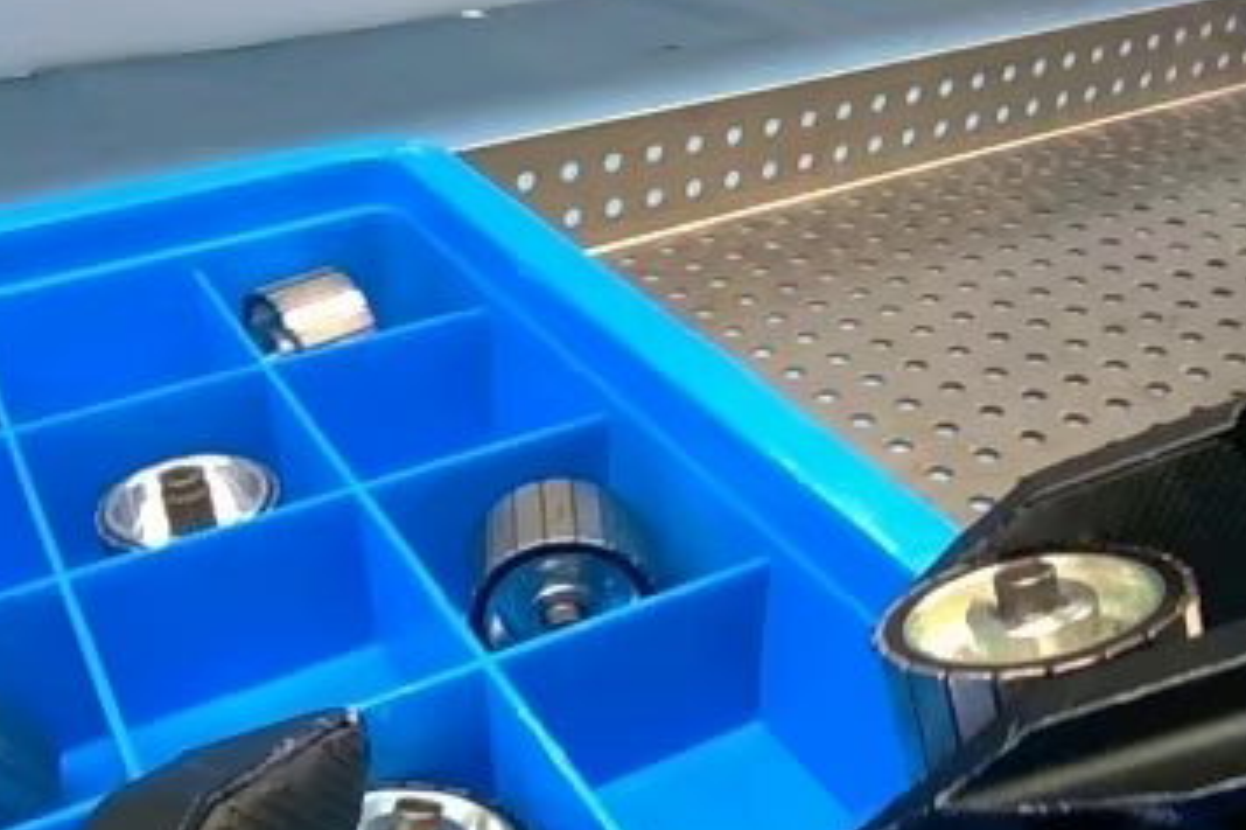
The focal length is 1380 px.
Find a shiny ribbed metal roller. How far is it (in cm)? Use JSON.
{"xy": [985, 628], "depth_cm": 14.7}
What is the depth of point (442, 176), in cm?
32.2
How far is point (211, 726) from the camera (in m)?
0.237
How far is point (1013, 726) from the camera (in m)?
0.127
